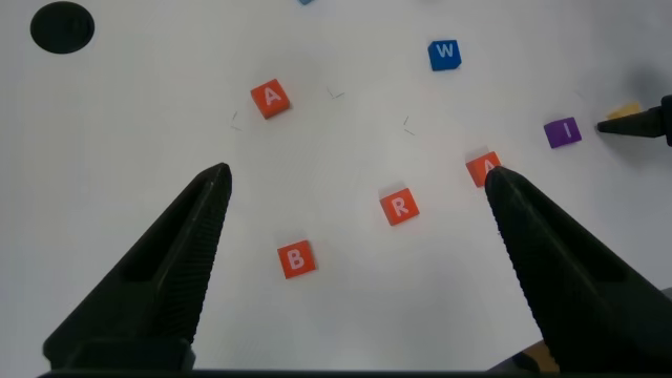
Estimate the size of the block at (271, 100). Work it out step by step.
Physical size: about 3.3 cm
Edge pixels: (263, 84), (278, 113)
Size in the image = sqrt((278 - 263)^2 + (113 - 84)^2) = 33 px
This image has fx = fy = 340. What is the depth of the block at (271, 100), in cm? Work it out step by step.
Distance from the camera = focal length * physical size / size in the image = 340 * 3.3 / 33 = 34.0 cm
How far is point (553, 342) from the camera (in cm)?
8.4
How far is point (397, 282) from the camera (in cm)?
34.3
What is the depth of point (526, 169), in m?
0.39
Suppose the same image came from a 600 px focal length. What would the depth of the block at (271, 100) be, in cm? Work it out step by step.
Distance from the camera = focal length * physical size / size in the image = 600 * 3.3 / 33 = 60.0 cm
